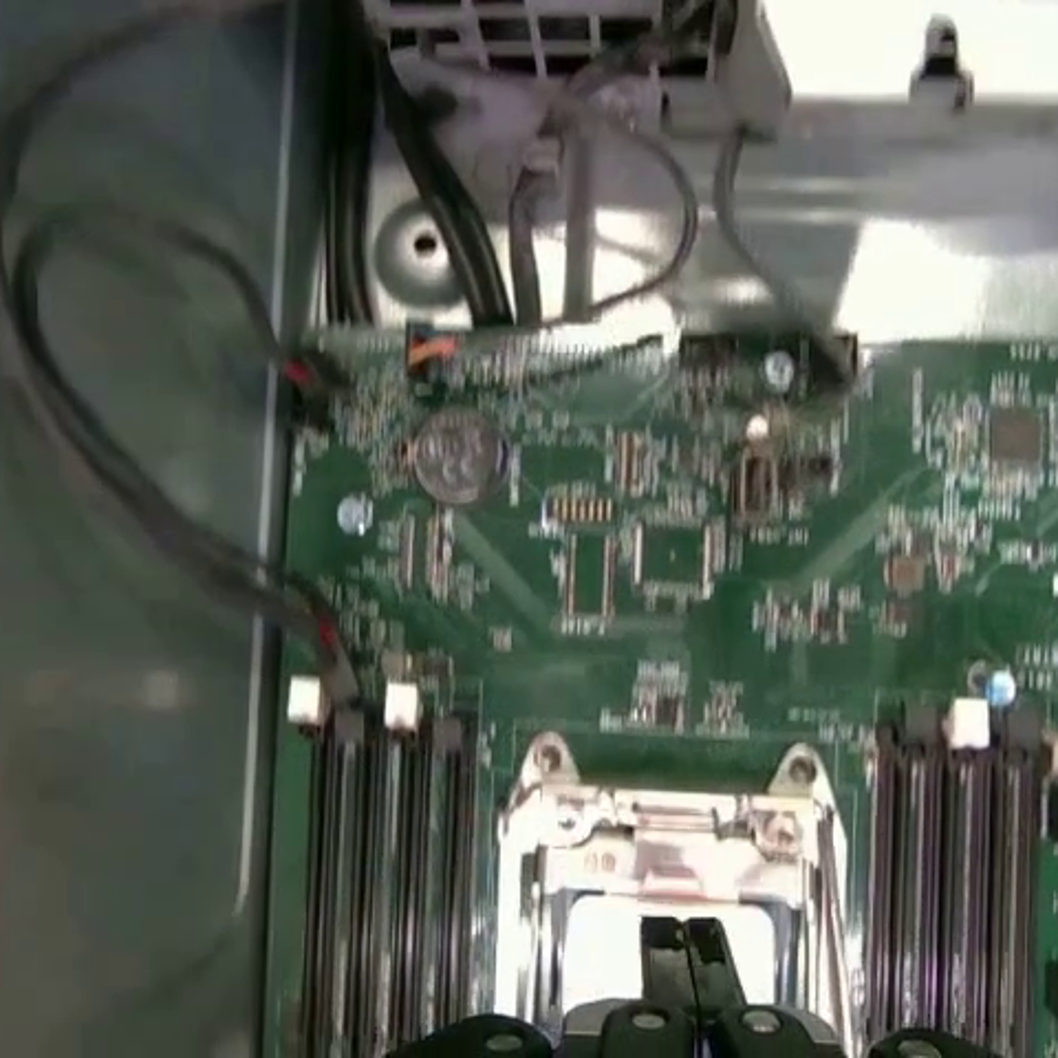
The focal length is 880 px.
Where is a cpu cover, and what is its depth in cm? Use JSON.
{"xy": [664, 849], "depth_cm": 18.5}
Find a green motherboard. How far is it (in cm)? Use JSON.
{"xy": [743, 574], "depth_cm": 19.3}
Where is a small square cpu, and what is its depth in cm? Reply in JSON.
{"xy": [600, 970], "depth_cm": 18.4}
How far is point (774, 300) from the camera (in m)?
0.209
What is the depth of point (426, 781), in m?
0.192
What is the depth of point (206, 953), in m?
0.177
